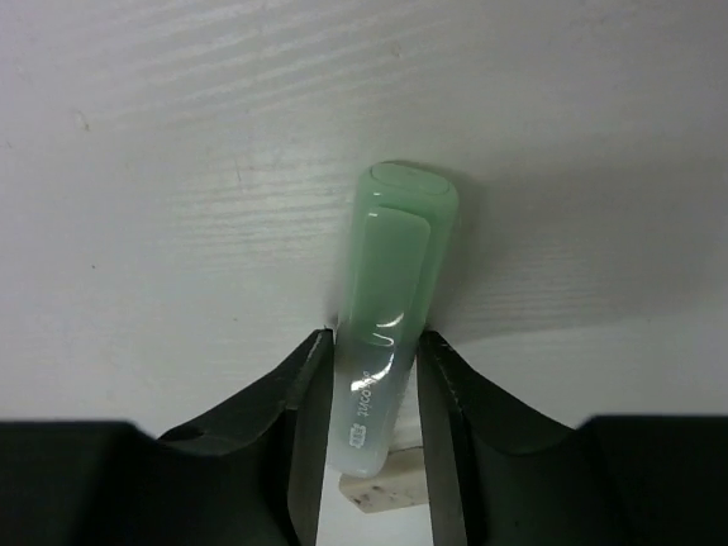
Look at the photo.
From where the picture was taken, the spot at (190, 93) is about 11.2 centimetres away.
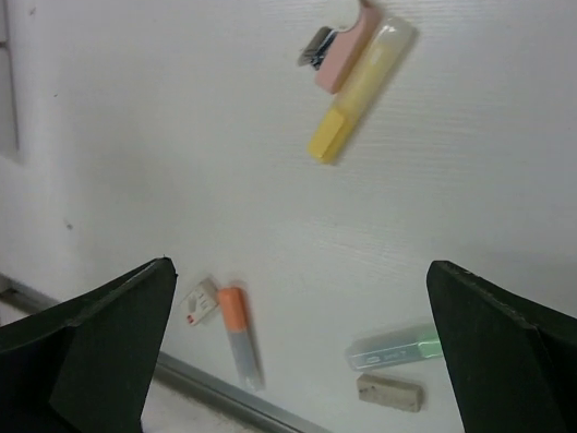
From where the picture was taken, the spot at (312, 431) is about 44.6 centimetres away.
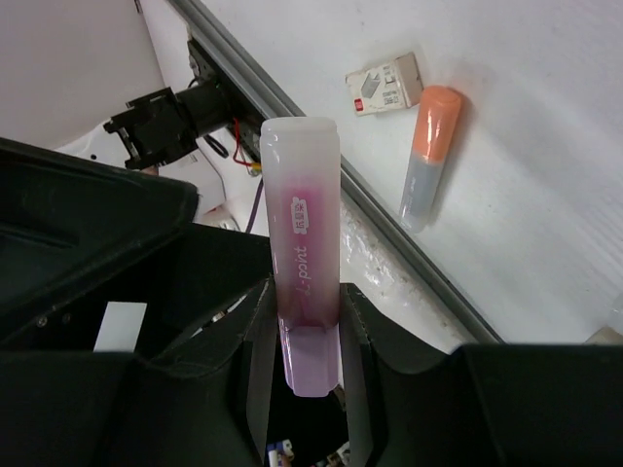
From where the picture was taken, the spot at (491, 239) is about 24.7 centimetres away.
